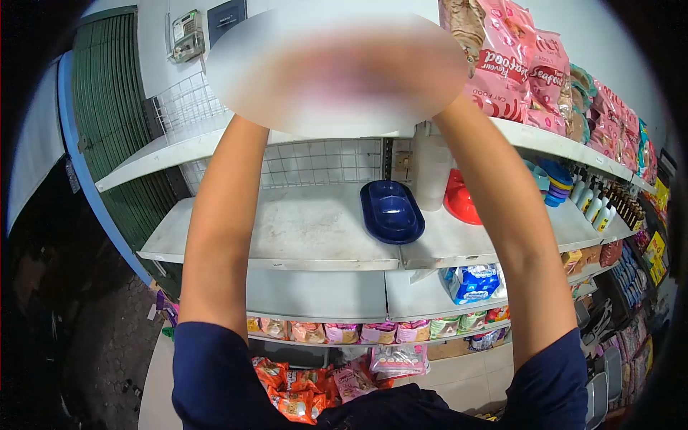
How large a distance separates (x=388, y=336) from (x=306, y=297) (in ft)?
1.290

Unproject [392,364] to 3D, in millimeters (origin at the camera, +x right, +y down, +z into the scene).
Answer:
(259, 785, 1056)

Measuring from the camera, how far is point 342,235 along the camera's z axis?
52.6 cm

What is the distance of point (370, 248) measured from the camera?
48.4cm

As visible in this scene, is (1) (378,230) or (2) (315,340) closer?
(1) (378,230)

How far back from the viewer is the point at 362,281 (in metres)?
0.760

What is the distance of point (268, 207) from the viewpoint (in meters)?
0.646

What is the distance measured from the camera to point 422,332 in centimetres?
80.3

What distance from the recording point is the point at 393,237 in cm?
50.4

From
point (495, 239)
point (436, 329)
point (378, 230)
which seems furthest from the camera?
point (436, 329)

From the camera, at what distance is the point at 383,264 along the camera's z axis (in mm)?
450

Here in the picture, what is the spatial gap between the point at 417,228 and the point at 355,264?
17.5cm

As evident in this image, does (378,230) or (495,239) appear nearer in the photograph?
(495,239)

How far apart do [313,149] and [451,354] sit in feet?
4.821

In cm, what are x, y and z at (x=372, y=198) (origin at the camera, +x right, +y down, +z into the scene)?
(6.8, -7.5, 58.4)

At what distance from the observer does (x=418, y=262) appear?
0.463m

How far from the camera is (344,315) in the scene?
675 mm

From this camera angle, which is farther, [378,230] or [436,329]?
[436,329]

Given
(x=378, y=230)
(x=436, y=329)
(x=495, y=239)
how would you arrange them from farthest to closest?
(x=436, y=329), (x=378, y=230), (x=495, y=239)

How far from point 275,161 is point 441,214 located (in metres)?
0.582

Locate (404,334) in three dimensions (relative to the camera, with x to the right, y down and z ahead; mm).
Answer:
(235, 446, 811)

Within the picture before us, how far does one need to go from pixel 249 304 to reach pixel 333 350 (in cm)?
74.7

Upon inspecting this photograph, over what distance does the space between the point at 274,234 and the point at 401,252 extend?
31.8cm
